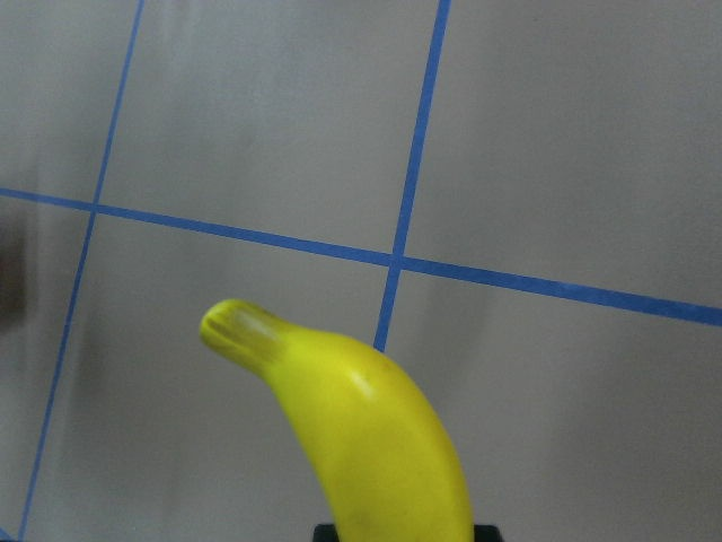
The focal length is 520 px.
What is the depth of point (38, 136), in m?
0.689
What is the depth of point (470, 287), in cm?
36.6
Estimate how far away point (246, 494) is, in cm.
44.0
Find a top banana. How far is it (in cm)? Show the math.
Location: (377, 445)
Opposite edges: (305, 449), (409, 378)
Size in pixels = √((409 − 305)² + (449 − 378)²) = 126 px
Physical size ≈ 3.4 cm
Distance = focal length × physical size / size in pixels = 520 × 3.4 / 126 = 14.0 cm
